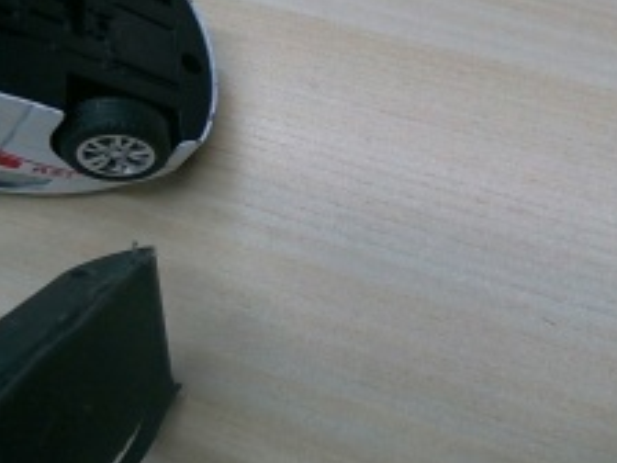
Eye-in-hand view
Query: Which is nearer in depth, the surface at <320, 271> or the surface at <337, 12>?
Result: the surface at <320, 271>
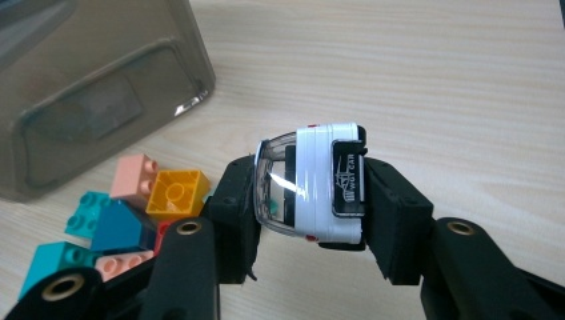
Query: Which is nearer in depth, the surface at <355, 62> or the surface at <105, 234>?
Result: the surface at <105, 234>
